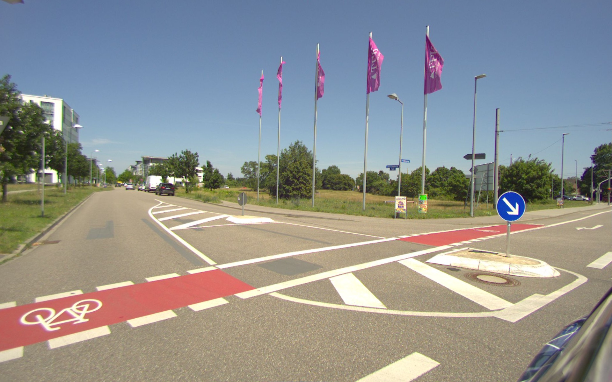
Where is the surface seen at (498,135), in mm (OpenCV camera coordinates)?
(18188, -4660, 29238)

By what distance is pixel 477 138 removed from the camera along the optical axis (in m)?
20.0

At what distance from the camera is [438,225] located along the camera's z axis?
47.2 feet

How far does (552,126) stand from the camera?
26115 millimetres

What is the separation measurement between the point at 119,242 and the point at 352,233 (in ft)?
22.9

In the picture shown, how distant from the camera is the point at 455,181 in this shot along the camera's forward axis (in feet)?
219

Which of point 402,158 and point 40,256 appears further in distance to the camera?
point 402,158

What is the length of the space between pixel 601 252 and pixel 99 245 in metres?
12.7

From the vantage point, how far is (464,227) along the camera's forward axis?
13560 mm

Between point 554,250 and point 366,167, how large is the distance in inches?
550

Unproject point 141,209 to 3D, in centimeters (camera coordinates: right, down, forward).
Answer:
(-945, 123, 1859)

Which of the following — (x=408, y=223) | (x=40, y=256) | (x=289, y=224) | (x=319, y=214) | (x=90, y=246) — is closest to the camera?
(x=40, y=256)

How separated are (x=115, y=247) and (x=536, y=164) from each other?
86.6 m

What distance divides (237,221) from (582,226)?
1691 centimetres

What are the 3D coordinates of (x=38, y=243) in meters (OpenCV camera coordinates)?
(-7.00, 1.44, 8.40)

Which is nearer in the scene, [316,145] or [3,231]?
[3,231]

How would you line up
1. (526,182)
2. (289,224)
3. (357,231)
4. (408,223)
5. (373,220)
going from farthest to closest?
(526,182) > (373,220) > (408,223) > (289,224) > (357,231)

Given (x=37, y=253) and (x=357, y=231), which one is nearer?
(x=37, y=253)

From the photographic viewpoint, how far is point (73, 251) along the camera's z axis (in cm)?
736

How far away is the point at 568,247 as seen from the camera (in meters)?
8.86

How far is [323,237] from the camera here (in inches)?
374

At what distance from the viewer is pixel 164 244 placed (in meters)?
8.18

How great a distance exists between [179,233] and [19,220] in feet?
19.0
